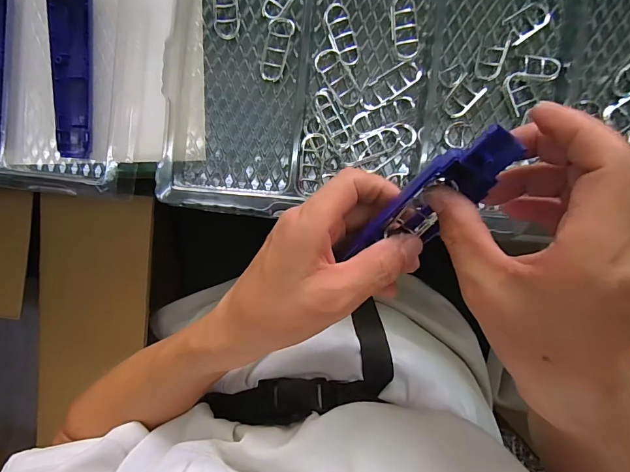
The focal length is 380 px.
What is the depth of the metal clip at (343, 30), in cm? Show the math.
Edge pixels: (333, 2), (351, 67)
True size ~ 5.7 cm
Size in pixels = sqrt((351 - 333)**2 + (67 - 2)**2) = 67 px
Depth = focal length * true size / size in pixels = 380 * 5.7 / 67 = 32.3 cm
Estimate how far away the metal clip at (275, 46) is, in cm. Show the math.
Edge pixels: (284, 17), (269, 82)
True size ~ 5.8 cm
Size in pixels = sqrt((284 - 269)**2 + (82 - 17)**2) = 67 px
Depth = focal length * true size / size in pixels = 380 * 5.8 / 67 = 32.9 cm
